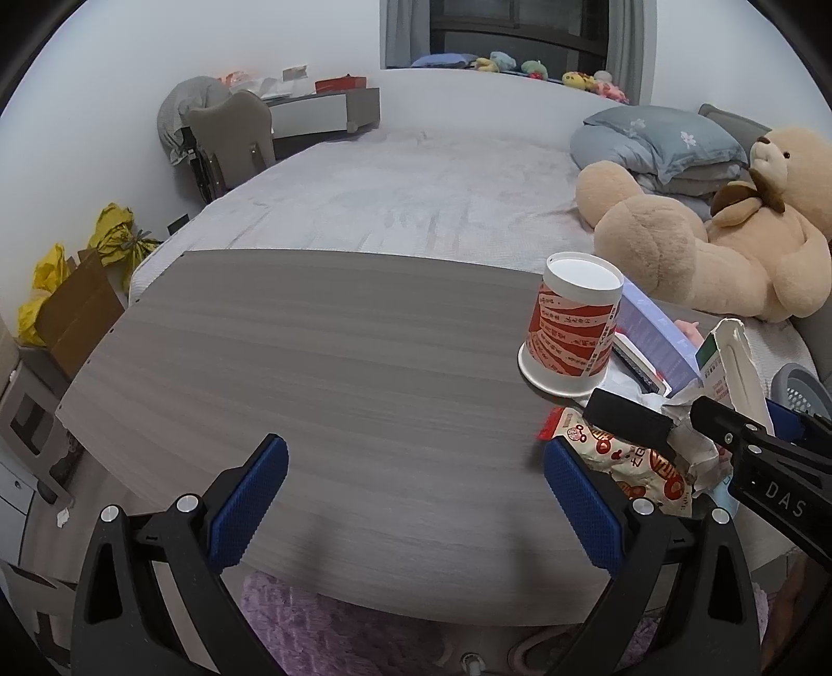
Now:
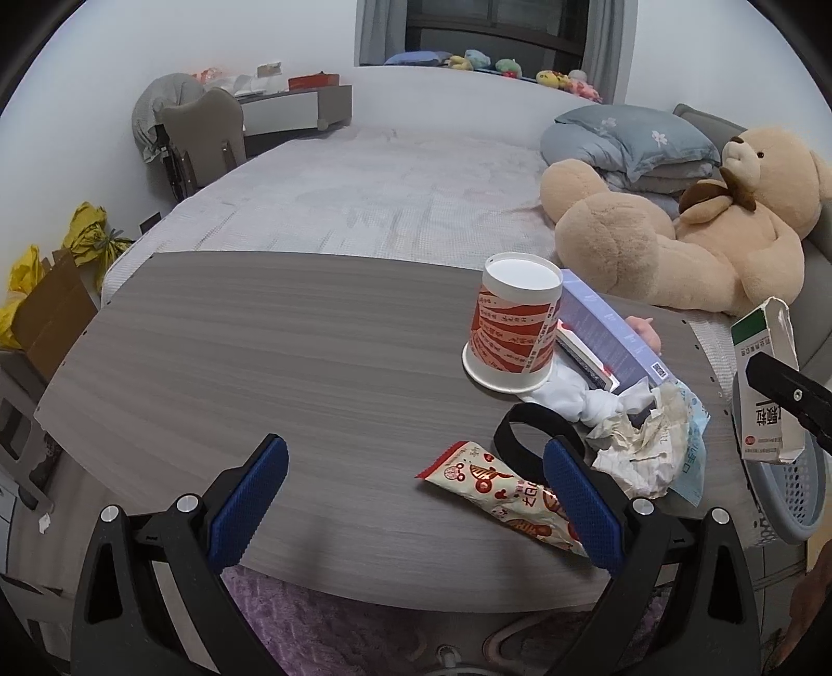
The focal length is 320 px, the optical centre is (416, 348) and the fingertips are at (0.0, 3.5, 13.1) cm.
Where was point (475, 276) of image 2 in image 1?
[522, 277]
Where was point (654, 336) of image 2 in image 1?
[702, 341]
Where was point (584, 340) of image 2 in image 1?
[637, 344]
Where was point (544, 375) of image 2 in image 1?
[600, 379]
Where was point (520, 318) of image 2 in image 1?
[583, 319]
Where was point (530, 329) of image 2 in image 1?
[593, 331]
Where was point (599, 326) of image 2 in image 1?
[652, 330]
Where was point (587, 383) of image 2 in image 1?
[641, 388]
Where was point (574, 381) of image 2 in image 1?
[628, 386]
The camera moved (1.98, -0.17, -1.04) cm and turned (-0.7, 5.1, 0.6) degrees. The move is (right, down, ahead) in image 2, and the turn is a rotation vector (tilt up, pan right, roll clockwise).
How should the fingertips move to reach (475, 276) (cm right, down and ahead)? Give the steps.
Match in image 1: (522, 277)
Lens distortion: too large to triangulate
Depth ~ 33.0 cm
Right of the camera ~ 6.2 cm
Down from the camera ~ -7.7 cm
From the fingertips = (right, down, depth) - fingertips = (6.2, -7.7, 33.0) - (0.0, 3.5, 13.1) = (6.2, -11.2, 19.9) cm
Is that point where the fingertips would close? no
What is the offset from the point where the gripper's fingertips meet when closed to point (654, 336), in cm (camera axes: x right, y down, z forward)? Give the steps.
Match in image 1: (702, 341)
Lens distortion: too large to triangulate
Depth ~ 24.6 cm
Right of the camera ~ 23.0 cm
Down from the camera ~ -1.1 cm
From the fingertips = (right, down, depth) - fingertips = (23.0, -1.1, 24.6) - (0.0, 3.5, 13.1) = (23.0, -4.6, 11.5) cm
Is that point where the fingertips would close? no
